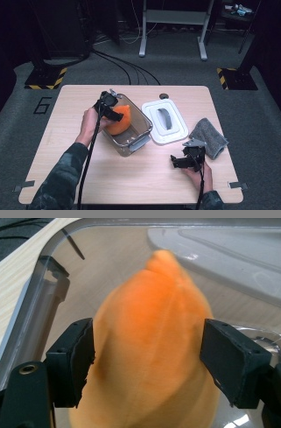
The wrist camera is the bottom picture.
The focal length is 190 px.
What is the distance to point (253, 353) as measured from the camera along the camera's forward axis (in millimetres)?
69

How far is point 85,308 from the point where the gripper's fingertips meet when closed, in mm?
159

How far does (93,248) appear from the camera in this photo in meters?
0.281

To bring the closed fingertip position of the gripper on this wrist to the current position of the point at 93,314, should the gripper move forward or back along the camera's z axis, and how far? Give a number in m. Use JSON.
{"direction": "forward", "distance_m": 0.133}

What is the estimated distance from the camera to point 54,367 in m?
0.067

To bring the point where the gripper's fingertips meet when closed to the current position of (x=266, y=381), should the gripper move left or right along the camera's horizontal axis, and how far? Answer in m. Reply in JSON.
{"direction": "right", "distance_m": 0.039}

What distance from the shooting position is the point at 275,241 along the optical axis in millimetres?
246

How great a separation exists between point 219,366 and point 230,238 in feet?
0.755

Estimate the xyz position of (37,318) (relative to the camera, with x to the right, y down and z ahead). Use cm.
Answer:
(-6.9, -0.3, 12.3)

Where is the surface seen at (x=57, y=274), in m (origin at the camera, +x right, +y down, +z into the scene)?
(-0.059, -0.034, 0.131)

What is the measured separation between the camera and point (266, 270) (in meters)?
0.236

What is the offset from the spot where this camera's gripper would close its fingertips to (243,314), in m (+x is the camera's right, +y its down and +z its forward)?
(0.114, -0.017, 0.109)

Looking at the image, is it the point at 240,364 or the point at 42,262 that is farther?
the point at 42,262

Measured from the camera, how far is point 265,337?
0.213 metres

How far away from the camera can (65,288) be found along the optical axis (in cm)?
14.0

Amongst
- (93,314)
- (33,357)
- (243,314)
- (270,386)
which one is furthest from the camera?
(93,314)

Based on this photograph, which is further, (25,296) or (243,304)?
(243,304)

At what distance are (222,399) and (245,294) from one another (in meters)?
0.123

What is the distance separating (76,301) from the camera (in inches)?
10.07

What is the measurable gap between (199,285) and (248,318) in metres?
0.067

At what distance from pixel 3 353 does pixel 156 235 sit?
0.239m

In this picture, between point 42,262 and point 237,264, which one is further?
point 237,264

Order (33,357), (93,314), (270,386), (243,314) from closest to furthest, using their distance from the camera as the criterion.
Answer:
(270,386) < (33,357) < (243,314) < (93,314)

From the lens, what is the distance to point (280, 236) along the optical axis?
0.247 meters

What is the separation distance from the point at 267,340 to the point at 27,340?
0.229m

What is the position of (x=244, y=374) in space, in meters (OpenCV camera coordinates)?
(0.037, 0.018, 0.070)

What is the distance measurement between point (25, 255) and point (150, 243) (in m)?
0.201
